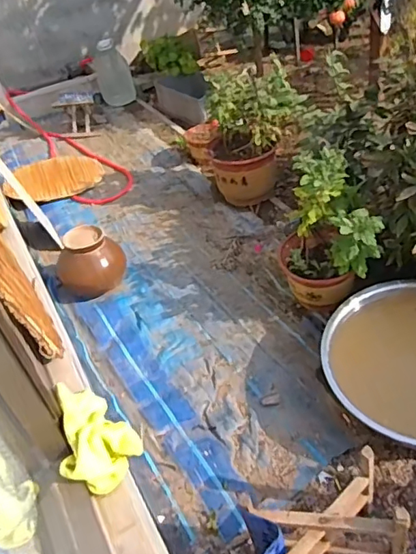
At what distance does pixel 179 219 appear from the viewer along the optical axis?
283.6 centimetres

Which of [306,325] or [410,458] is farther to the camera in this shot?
[306,325]

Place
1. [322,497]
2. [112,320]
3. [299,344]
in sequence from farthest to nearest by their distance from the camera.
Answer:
[112,320]
[299,344]
[322,497]

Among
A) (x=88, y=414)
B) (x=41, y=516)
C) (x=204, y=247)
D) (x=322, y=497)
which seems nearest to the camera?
(x=41, y=516)

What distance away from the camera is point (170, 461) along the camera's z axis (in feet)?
5.651

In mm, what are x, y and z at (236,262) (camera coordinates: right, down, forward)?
(137, -69, 2442)

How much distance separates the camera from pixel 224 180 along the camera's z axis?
2702 mm

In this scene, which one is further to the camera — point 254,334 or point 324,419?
point 254,334

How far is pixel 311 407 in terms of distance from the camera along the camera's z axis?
1781 mm

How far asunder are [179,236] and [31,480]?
1.860 m

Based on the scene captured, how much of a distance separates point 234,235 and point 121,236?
24.31 inches

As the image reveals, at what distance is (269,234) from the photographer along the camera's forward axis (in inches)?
99.33

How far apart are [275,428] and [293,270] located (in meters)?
0.586

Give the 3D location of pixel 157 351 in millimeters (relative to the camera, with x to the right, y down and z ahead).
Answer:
(-196, 288, 2083)

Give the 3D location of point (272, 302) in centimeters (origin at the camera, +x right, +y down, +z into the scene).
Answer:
(27.2, 10.7, 218.4)

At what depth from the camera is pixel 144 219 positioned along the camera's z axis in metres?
2.884

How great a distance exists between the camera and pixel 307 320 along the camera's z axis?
207.8cm

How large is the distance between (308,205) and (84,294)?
106.2cm

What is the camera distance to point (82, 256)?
229.4 cm

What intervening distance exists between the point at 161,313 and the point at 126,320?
150 mm

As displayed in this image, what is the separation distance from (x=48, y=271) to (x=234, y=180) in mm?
1034

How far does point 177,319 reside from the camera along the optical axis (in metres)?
2.211

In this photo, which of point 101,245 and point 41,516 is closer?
point 41,516
